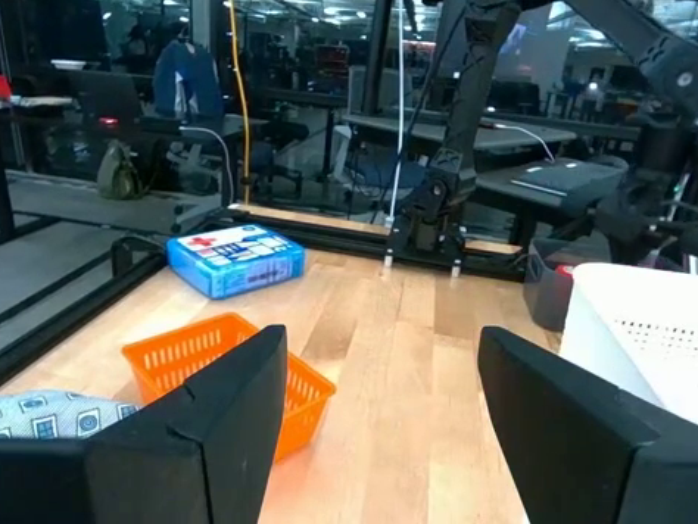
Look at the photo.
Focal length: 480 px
planar TCP move to the orange basket at pixel (180, 353): 16 cm left, then 19 cm down
the grey patterned cloth at pixel (8, 415) L-R distance from jaws: 26 cm left
the orange basket at pixel (180, 353) forward offset from the fingertips along the gripper's axis: 32 cm
the grey patterned cloth at pixel (8, 415) approach depth from the fingertips: 20 cm
